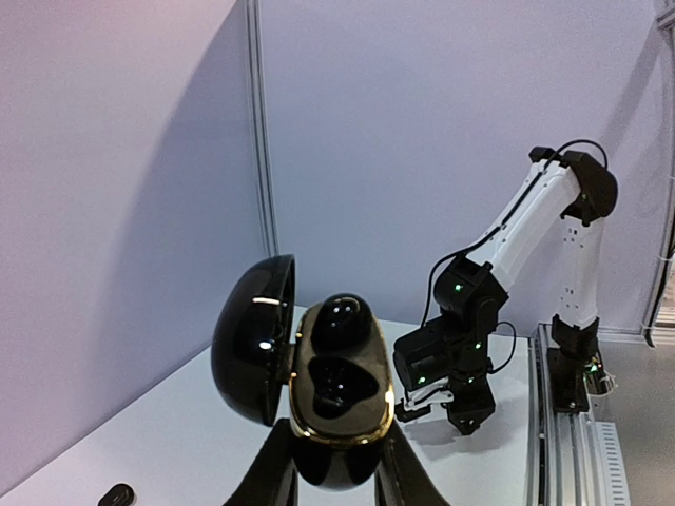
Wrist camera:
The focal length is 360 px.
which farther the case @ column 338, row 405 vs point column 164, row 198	point column 164, row 198
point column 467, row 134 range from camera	73 centimetres
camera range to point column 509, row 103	66 centimetres
